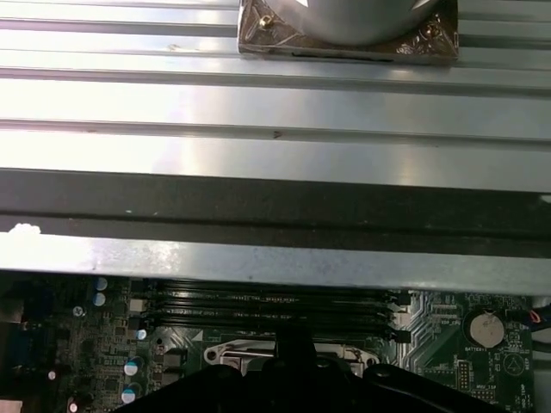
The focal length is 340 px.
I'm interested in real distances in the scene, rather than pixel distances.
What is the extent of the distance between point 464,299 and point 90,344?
0.740 feet

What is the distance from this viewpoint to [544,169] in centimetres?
24.1

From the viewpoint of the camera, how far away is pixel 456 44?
0.802ft

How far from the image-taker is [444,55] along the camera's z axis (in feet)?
0.800

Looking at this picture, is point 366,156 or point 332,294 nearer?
point 332,294

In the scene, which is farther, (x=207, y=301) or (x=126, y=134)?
(x=126, y=134)

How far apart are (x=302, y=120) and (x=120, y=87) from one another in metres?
0.137

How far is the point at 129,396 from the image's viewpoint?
18.9 cm

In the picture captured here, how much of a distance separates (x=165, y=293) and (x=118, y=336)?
3.9cm

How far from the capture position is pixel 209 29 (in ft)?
0.842

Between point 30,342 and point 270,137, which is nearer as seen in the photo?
point 30,342

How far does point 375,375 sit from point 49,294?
7.72 inches

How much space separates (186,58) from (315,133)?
112mm

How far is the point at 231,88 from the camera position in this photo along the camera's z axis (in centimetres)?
25.1

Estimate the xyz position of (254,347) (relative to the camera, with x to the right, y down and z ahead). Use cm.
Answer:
(-1.1, 8.0, 19.9)

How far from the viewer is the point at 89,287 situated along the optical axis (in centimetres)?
20.6

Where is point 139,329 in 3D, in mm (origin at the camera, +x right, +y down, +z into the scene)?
(-74, 66, 187)

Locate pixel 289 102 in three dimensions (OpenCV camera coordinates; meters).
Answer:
(0.012, -0.078, 0.249)

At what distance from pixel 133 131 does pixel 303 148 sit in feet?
0.407

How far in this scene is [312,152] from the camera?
0.245 metres

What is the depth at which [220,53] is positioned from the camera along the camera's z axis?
0.254m
